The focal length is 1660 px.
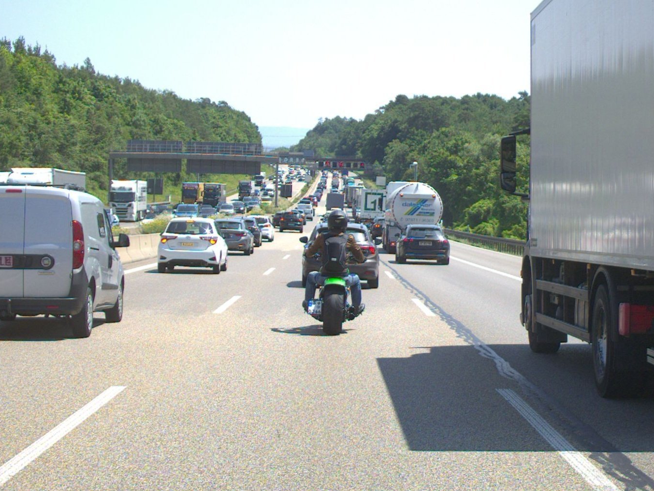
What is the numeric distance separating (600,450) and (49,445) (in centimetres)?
366

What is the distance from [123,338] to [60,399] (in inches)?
254

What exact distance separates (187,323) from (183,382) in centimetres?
805

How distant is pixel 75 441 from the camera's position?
36.9 ft

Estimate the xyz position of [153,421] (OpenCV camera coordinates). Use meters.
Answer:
(-1.28, 1.29, 12.29)

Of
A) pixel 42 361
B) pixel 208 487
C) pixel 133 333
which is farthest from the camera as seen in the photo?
pixel 133 333

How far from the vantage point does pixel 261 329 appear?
2259 centimetres

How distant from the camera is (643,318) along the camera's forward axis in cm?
1305

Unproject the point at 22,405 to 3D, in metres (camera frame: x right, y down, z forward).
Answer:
(-2.44, 1.27, 13.34)

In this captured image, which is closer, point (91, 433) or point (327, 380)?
point (91, 433)

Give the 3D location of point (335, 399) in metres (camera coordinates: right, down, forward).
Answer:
(0.07, 1.30, 14.01)

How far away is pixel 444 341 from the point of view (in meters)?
20.8

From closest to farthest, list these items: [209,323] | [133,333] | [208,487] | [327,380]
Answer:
[208,487]
[327,380]
[133,333]
[209,323]

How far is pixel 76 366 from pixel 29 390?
85.1 inches

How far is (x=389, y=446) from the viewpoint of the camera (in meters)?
11.2

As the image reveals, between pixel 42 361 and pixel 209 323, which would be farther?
pixel 209 323

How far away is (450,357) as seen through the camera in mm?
18499

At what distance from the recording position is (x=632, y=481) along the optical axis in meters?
10.1

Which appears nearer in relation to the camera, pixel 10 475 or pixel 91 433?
pixel 10 475

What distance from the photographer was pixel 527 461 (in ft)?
34.3

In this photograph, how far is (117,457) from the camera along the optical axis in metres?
10.6

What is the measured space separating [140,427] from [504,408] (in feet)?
10.5

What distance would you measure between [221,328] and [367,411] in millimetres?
9520
